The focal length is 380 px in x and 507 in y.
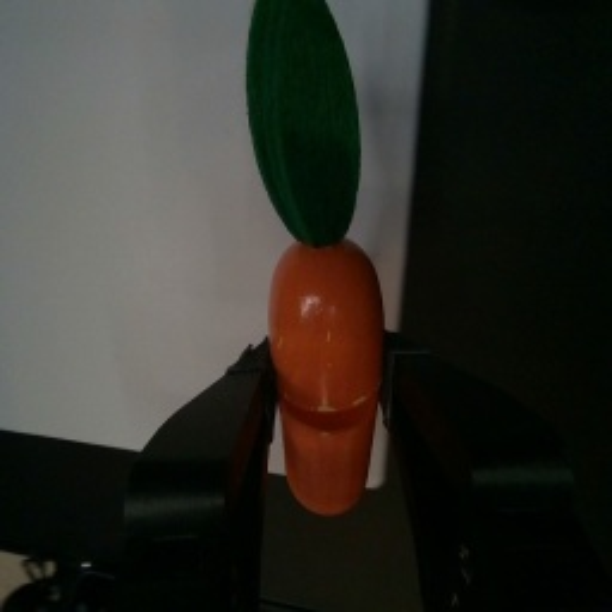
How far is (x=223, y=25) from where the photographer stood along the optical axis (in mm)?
146

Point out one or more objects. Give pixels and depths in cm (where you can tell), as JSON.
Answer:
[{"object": "white board", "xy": [144, 216], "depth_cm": 18.1}, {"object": "orange carrot", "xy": [326, 407]}]

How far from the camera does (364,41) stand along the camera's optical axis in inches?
5.60

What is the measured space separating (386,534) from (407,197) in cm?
15.0

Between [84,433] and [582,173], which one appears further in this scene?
[84,433]

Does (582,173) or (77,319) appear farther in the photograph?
(77,319)

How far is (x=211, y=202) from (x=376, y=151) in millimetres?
75

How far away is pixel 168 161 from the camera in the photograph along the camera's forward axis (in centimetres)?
17.0

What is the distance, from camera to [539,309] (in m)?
0.165

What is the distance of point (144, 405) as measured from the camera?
0.222m

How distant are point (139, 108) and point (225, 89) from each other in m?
0.042

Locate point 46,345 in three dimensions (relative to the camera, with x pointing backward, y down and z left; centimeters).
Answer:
(-22.6, 1.9, 15.9)

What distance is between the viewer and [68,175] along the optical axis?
0.183 meters

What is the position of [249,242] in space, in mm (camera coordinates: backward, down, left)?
(-174, -21, 27)

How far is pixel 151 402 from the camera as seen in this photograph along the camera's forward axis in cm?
22.0

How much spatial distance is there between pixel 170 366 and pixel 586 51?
0.698 feet

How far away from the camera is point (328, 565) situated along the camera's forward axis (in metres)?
0.241
